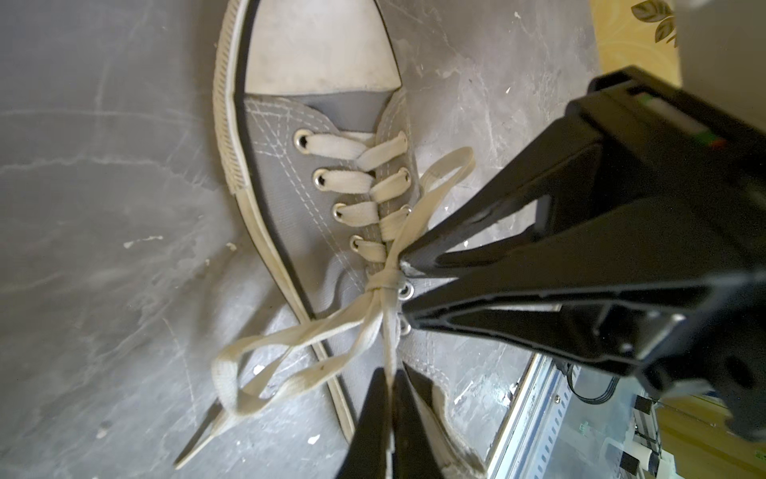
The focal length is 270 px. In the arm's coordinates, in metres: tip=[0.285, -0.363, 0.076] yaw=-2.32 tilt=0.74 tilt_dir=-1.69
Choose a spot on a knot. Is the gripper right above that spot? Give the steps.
Knot: at (387, 280)
Spot straight below the gripper: (313, 321)
Gap right in the image ≈ 0.013 m
Gap up in the image ≈ 0.030 m
Image right, in the arm's axes = (cos(yaw), sin(yaw)) = (cos(-2.32), sin(-2.32)) = (-0.681, -0.732)
Image up, in the arm's axes = (-sin(yaw), cos(yaw)) = (0.732, -0.681)
Move = gap right × image right + gap up × image up = 0.013 × (-0.681, -0.732) + 0.030 × (0.732, -0.681) = (0.013, -0.030) m
New position = tip + move = (0.285, -0.363) + (0.013, -0.030) = (0.298, -0.393) m
Distance to move = √(0.013² + (-0.030)²) = 0.033 m
Lined up (within 0.02 m)? 0.033 ≥ 0.02, so no
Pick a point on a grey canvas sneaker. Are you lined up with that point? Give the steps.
Grey canvas sneaker: at (312, 122)
Spot straight below the gripper: (313, 321)
Gap right in the image ≈ -0.014 m
Gap up in the image ≈ 0.090 m
Image right, in the arm's axes = (cos(yaw), sin(yaw)) = (cos(-2.32), sin(-2.32)) = (-0.681, -0.732)
Image up, in the arm's axes = (-sin(yaw), cos(yaw)) = (0.732, -0.681)
Move = gap right × image right + gap up × image up = -0.014 × (-0.681, -0.732) + 0.090 × (0.732, -0.681) = (0.075, -0.051) m
New position = tip + move = (0.285, -0.363) + (0.075, -0.051) = (0.360, -0.414) m
Distance to move = √(0.075² + (-0.051)²) = 0.091 m
Lined up (within 0.02 m)? 0.091 ≥ 0.02, so no
